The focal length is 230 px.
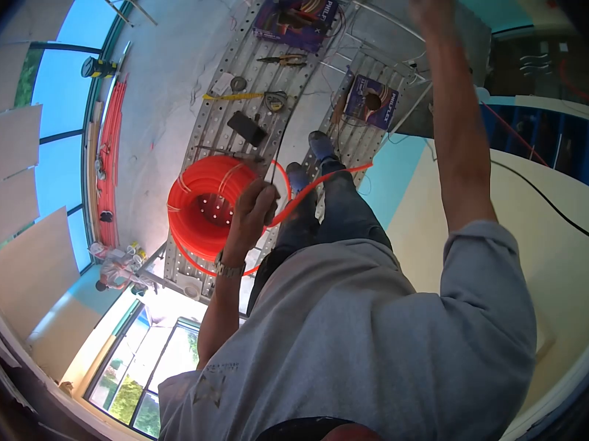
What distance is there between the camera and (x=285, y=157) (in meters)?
2.638

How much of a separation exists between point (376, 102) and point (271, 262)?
3.528 ft

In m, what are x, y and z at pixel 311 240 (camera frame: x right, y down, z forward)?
(0.040, 0.046, 0.516)

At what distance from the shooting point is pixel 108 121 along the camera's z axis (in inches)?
91.86

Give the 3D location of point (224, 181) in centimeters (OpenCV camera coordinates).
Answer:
(-24.4, -13.8, 76.1)

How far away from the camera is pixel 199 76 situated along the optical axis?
2.230 m

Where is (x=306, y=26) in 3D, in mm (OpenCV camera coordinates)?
(48, -716, 599)

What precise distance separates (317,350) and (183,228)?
2.513 ft

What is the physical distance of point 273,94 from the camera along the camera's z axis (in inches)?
30.18

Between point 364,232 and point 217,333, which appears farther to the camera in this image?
point 364,232

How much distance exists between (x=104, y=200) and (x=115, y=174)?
0.617 m

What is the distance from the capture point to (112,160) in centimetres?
261.9

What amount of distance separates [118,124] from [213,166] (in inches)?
124.86

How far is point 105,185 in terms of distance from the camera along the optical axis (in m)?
2.770

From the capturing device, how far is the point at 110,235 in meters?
3.065

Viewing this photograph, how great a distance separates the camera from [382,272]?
351mm

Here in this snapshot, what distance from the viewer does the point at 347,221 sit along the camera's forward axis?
0.566 meters

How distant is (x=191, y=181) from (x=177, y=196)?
0.086 metres

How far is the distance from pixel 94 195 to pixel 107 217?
1.525 feet

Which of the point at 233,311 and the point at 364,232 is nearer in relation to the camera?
the point at 233,311
